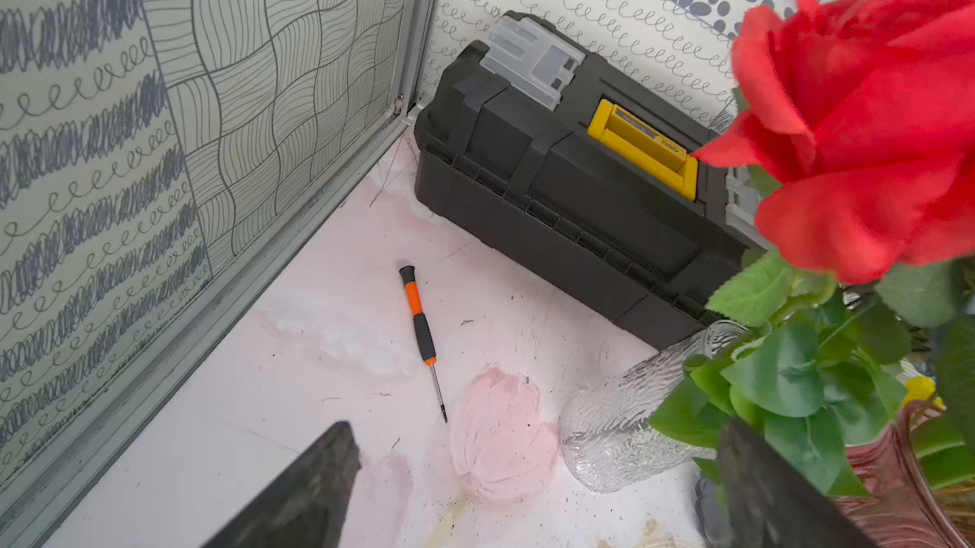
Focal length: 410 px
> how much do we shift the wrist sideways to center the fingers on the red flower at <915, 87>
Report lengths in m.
Right 0.083 m.
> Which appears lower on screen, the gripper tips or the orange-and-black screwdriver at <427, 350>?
The gripper tips.
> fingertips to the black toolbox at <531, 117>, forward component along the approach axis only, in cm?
30.0 cm.
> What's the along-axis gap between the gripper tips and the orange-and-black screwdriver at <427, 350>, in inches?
8.7 in.
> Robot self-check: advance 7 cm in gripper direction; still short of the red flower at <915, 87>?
No.
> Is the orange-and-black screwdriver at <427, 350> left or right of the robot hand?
Left.
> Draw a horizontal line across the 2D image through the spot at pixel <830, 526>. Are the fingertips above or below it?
Above.
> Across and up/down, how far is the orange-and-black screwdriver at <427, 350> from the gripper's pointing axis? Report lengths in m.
Left 0.103 m / down 0.188 m.
